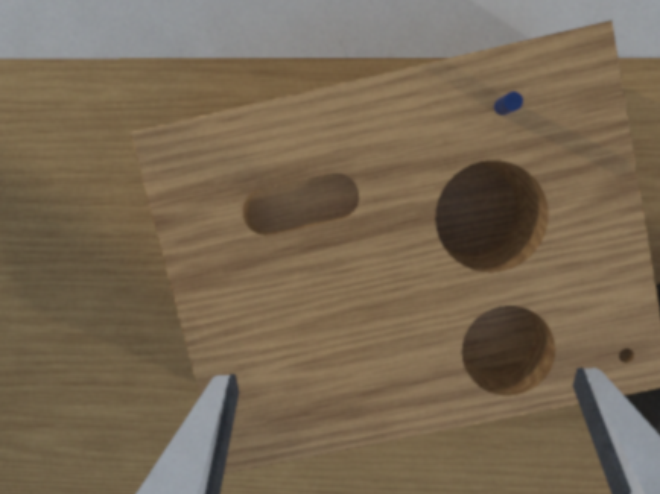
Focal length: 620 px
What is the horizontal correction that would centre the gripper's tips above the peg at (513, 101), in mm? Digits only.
82
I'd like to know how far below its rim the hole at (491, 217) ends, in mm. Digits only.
50
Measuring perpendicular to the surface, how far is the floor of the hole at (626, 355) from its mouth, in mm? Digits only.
5
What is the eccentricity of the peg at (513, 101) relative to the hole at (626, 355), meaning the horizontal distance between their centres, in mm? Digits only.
96
